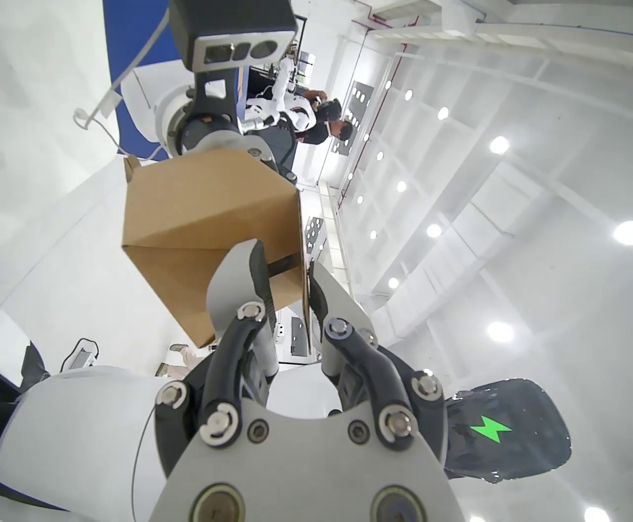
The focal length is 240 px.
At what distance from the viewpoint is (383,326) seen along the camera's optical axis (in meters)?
6.47

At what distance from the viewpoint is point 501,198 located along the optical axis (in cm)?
426.3

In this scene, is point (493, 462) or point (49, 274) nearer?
point (493, 462)

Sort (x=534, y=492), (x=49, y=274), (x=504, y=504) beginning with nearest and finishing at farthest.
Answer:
1. (x=49, y=274)
2. (x=534, y=492)
3. (x=504, y=504)

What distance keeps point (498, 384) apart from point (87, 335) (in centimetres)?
206.9

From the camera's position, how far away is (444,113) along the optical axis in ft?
18.16

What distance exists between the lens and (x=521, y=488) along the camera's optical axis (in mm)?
2866

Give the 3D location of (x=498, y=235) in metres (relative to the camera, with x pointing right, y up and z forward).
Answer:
(3.519, 0.586, 4.243)

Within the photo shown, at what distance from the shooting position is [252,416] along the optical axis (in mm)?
60

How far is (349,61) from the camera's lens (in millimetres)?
7040

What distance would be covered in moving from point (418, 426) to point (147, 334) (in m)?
2.96

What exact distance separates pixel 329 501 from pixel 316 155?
938.4 centimetres

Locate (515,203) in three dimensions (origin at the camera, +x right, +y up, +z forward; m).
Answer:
(3.693, 1.131, 4.037)

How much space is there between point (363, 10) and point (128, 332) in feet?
31.09

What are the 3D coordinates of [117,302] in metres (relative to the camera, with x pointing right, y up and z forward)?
(-1.479, -0.276, 1.771)

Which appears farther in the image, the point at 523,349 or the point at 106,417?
the point at 523,349

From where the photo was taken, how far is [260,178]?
127mm

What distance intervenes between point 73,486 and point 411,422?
1.438 feet

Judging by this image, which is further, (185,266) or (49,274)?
(49,274)

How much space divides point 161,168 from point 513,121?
628.1cm

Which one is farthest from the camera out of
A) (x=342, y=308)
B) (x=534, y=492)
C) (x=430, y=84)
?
(x=430, y=84)

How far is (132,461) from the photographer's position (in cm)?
27.3

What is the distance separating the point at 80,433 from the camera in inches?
11.19
